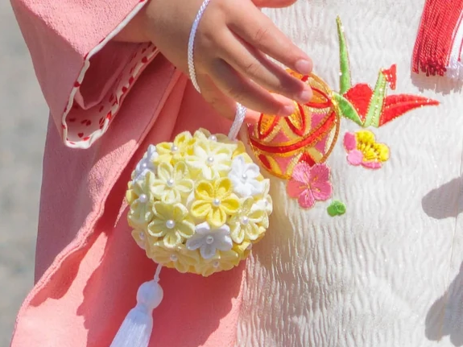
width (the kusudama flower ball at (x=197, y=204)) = 8 cm
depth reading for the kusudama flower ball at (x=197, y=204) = 65 cm
